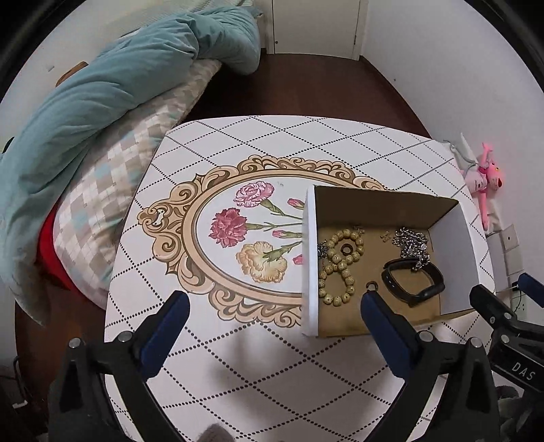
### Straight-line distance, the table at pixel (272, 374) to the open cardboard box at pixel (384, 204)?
199 mm

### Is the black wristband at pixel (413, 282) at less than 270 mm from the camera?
yes

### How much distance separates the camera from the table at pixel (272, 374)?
168 mm

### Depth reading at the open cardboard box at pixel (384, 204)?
184 mm

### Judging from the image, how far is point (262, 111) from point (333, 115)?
394 mm

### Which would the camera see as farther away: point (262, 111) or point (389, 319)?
point (262, 111)

